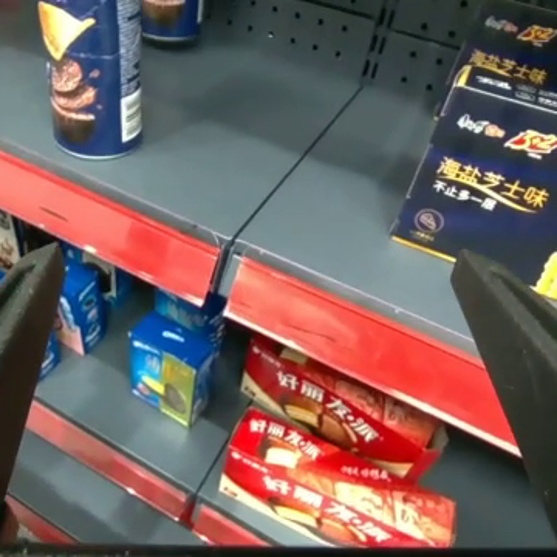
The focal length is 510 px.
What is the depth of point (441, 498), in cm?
49.3
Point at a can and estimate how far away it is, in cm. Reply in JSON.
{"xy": [90, 28], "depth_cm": 28.9}
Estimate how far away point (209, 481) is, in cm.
59.3
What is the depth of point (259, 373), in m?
0.64
